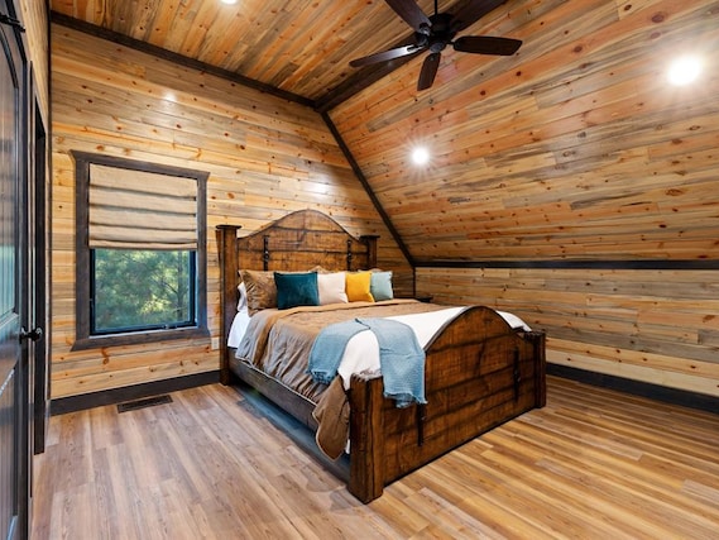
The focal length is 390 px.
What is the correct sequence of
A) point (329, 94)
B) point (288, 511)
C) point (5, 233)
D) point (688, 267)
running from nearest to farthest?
1. point (5, 233)
2. point (288, 511)
3. point (688, 267)
4. point (329, 94)

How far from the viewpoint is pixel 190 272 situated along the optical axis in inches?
150

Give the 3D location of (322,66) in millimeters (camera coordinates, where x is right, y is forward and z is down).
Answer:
(-363, 3793, -1992)

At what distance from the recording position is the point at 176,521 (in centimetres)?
185

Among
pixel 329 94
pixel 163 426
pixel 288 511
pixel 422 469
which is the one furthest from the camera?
pixel 329 94

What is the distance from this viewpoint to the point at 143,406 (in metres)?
3.20

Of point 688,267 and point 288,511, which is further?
point 688,267

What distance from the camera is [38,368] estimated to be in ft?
8.00

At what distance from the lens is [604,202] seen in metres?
3.36

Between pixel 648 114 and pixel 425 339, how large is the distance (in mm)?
2173

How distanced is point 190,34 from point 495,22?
251cm

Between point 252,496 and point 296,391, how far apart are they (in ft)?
2.14

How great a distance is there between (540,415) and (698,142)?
221cm

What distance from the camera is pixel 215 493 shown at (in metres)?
2.07

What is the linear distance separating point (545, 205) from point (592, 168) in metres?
0.58

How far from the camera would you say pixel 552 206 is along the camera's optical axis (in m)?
3.69

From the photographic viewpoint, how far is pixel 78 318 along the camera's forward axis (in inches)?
123

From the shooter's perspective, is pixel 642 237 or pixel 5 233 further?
pixel 642 237

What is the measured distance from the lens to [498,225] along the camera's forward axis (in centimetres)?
427

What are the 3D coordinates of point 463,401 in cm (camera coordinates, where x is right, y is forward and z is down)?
(68, 259, 87)

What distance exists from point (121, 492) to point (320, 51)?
3630 millimetres

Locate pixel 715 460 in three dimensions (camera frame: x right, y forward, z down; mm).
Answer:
(2189, 2450, 1175)

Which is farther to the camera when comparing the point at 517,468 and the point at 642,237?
the point at 642,237
